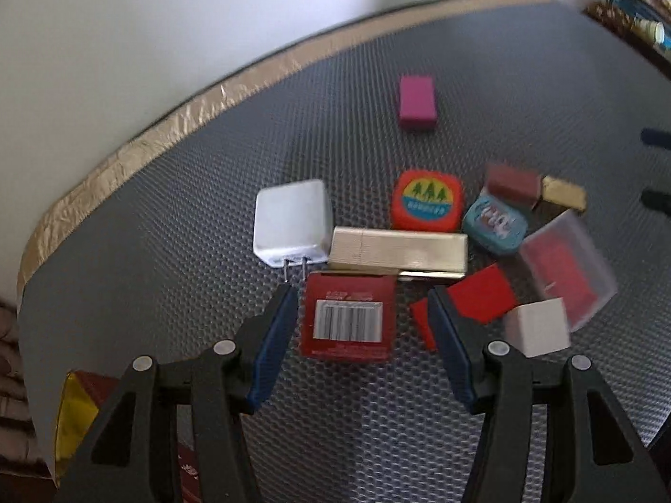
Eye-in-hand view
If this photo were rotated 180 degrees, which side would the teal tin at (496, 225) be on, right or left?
Left
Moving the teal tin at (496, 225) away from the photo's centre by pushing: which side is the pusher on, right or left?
Left
